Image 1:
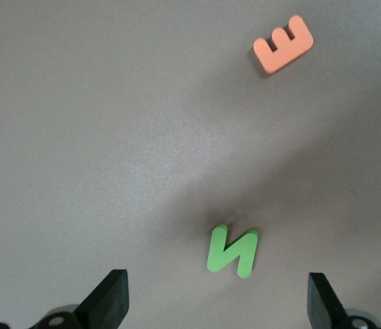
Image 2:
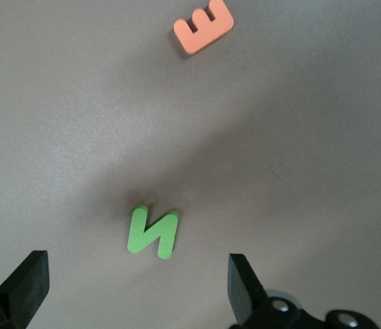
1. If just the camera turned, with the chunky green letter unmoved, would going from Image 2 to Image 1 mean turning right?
No
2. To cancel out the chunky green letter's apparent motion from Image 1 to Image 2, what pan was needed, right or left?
Left
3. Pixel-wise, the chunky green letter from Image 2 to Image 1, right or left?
Right
